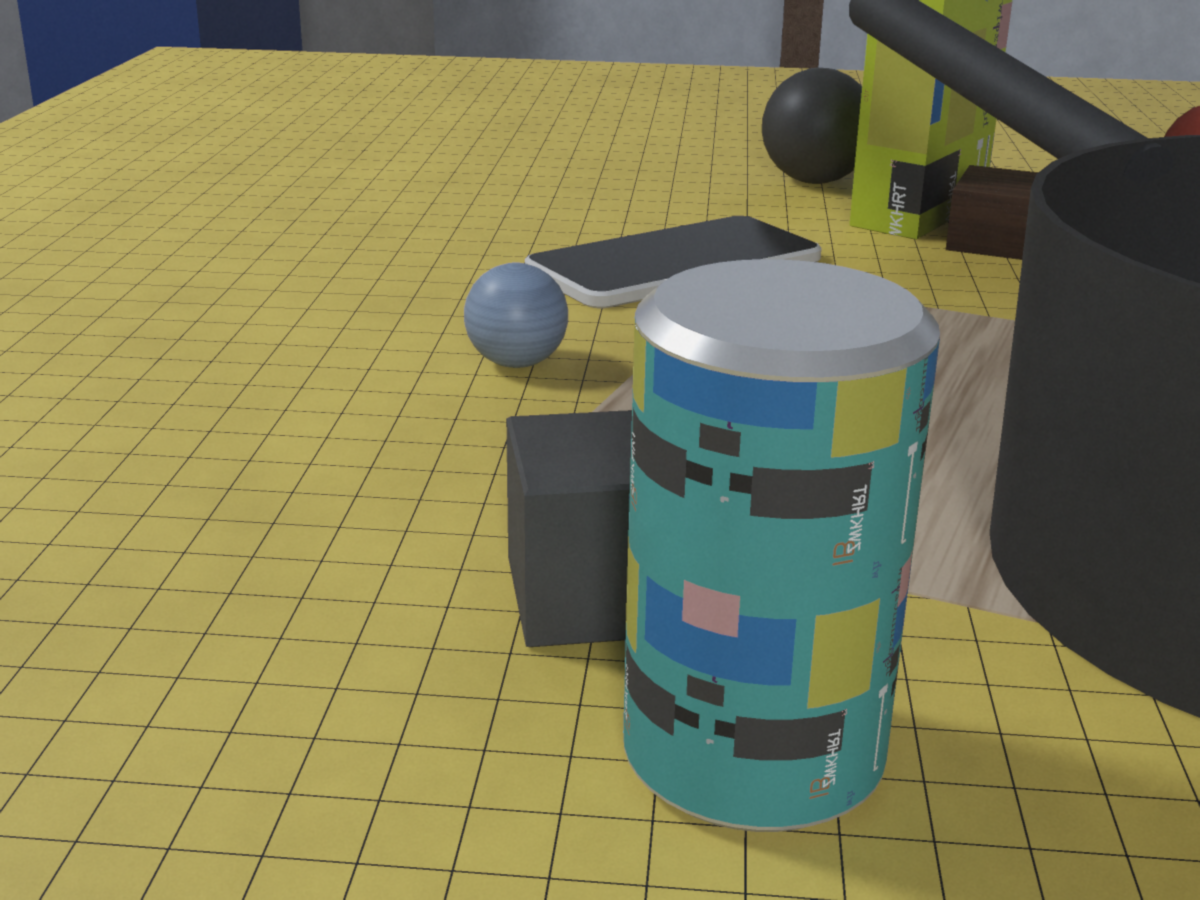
Question: What distance is there between the point at (1136, 26) and the ball @ (813, 125)? Tell me briefly.
Answer: Approximately 2.191 m.

Question: Distance from camera: which is greater, the can @ (771, 535) or the phone @ (664, 256)? Tell me briefly.
Answer: The phone is farther.

Question: Does the point at (314, 166) or the point at (1136, 26) sit farther from the camera? Tell me briefly.
Answer: It's the point at (1136, 26).

